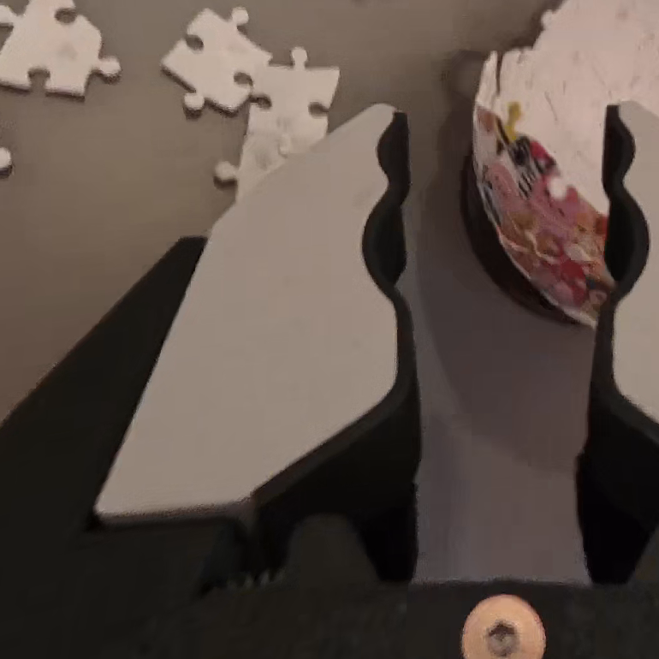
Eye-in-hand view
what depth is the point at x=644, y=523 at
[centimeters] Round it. Approximately 7 cm
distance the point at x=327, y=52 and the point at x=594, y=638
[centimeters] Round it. Approximately 23 cm
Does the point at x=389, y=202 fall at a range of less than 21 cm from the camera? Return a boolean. True
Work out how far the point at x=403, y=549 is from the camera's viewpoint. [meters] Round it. Approximately 0.22 m
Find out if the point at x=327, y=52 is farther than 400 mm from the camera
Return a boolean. False
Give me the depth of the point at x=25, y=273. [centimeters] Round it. Approximately 21 cm
